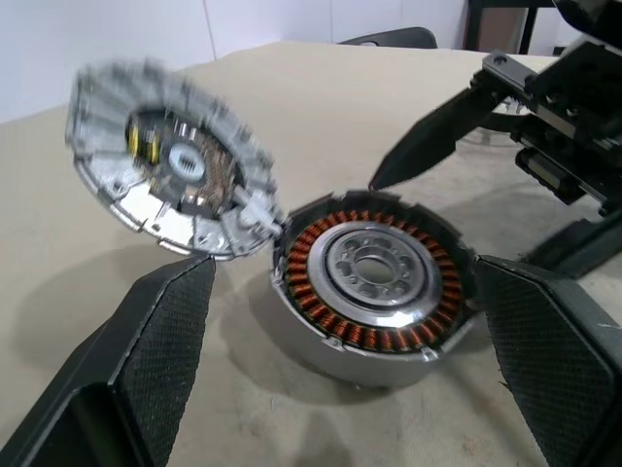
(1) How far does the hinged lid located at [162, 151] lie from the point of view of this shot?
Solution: 14.4 cm or so.
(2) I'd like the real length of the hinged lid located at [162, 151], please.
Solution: That's around 8.9 cm.
